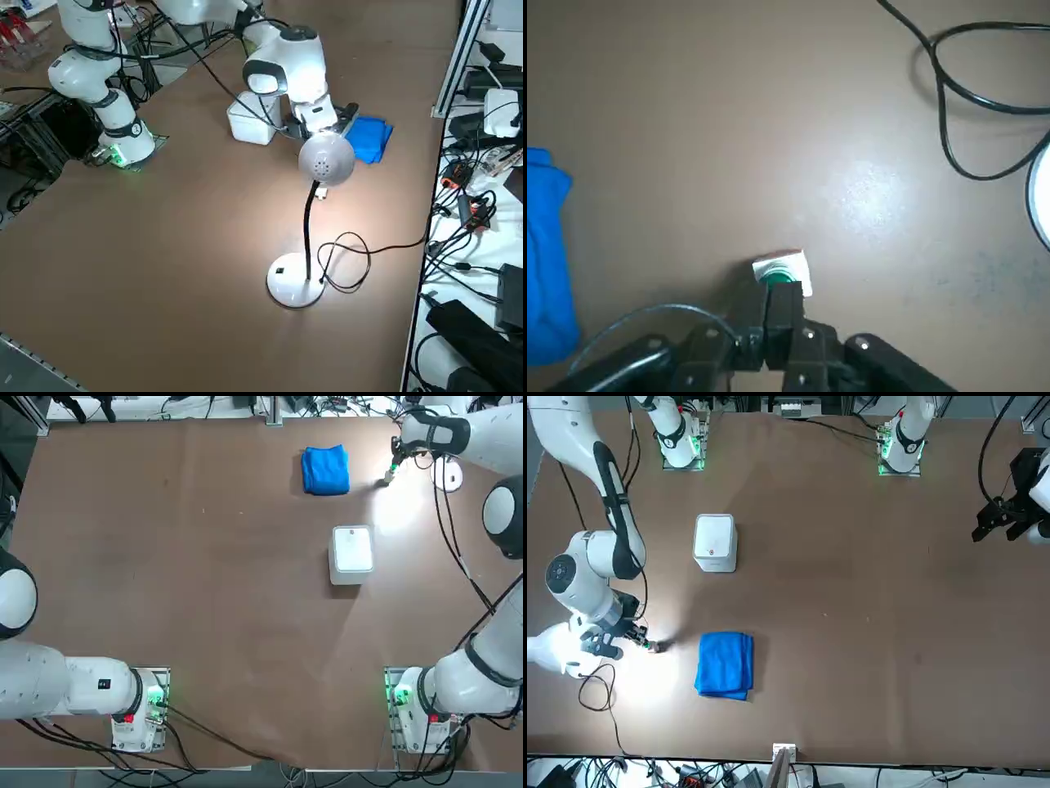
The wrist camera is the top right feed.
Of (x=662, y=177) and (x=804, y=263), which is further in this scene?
(x=662, y=177)

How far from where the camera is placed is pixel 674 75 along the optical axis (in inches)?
10.49

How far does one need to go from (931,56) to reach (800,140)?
0.129m

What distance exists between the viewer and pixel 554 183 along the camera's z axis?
25.6 cm

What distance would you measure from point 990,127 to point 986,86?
0.034m

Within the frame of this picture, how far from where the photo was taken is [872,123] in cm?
26.2

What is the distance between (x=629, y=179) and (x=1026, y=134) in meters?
0.333

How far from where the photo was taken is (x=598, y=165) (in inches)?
10.53

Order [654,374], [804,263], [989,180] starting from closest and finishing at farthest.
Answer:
[654,374] < [804,263] < [989,180]

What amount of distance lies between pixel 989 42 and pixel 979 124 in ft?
0.226

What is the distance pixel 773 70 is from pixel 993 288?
256 mm

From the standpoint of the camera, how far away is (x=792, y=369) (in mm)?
81

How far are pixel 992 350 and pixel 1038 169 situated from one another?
0.152 metres

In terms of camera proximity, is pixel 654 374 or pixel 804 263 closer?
pixel 654 374

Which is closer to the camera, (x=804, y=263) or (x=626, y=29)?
(x=804, y=263)

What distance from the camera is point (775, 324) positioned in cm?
10.8

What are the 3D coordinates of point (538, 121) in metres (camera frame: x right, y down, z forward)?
(-0.217, -0.067, 0.269)

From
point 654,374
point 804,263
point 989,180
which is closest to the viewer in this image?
point 654,374

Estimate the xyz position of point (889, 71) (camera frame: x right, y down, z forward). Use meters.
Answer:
(0.082, -0.107, 0.262)

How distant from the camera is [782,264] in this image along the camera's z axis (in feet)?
0.695

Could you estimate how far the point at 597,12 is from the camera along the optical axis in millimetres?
269

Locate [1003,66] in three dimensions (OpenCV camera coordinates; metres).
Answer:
(0.177, -0.111, 0.260)

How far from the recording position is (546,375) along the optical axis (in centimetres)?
26.7
